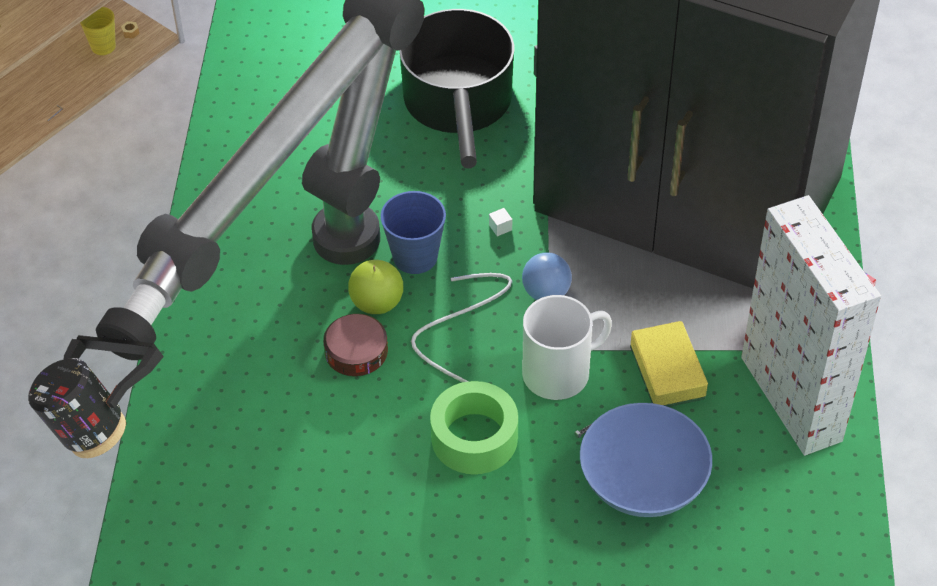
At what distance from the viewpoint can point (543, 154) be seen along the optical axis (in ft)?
8.18

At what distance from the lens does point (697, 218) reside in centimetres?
244.5

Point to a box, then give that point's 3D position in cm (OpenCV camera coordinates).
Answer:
(808, 324), at (41.0, 3.8, 218.5)

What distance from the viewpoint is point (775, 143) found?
2.28 metres

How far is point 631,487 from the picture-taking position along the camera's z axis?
2297 millimetres

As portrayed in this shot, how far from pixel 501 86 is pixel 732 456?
0.68 meters

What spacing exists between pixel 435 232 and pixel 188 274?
13.83 inches

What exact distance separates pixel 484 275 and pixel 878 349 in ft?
3.36

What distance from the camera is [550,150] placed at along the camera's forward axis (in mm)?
2481

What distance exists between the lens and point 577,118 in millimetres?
2408

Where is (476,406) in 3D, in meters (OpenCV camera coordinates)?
(0.011, 0.148, 2.363)

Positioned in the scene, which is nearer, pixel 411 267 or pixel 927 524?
pixel 411 267

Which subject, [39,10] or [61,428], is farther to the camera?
[39,10]

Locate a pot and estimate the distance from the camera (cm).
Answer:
(465, 72), 277.3 cm

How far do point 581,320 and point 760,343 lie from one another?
23.4 centimetres

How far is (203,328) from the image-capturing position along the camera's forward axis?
2.47m

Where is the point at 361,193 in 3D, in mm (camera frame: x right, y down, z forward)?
(-145, -135, 2449)

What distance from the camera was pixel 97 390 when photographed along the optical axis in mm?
2171
